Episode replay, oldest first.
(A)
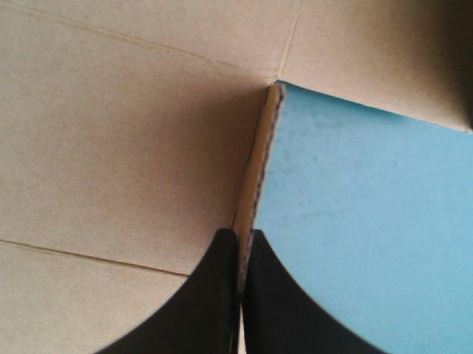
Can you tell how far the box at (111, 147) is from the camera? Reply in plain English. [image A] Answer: The box at (111, 147) sits about 6.7 inches away.
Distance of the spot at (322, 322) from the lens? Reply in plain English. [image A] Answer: Estimated at 2.7 inches.
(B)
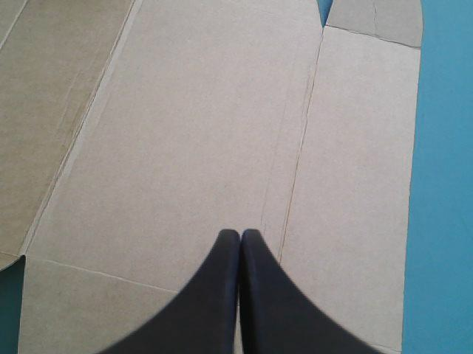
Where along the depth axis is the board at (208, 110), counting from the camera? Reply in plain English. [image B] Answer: That's 12.7 inches.
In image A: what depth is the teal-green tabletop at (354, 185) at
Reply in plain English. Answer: 8.0 inches, roughly.
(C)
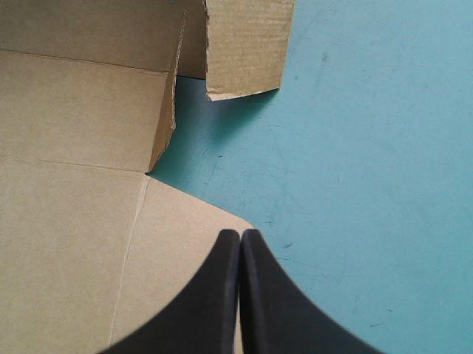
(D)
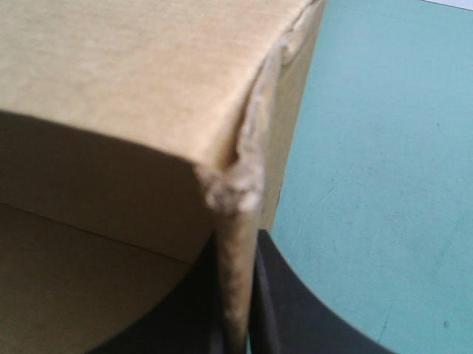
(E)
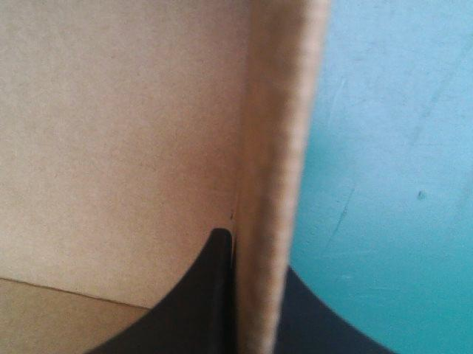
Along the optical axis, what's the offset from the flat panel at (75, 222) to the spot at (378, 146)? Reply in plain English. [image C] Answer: Roughly 1.7 inches farther from the camera.
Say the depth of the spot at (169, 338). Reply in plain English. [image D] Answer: I'd say 2.5 inches.
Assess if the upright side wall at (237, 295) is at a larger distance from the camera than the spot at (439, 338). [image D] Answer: no
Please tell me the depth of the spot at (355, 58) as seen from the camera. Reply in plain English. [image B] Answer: 14.0 inches.
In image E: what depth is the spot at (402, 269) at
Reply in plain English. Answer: Approximately 7.3 inches.
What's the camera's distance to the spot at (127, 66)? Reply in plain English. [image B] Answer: The camera is 13.0 inches from the spot at (127, 66).
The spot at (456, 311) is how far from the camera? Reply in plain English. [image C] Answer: Maybe 11.1 inches.
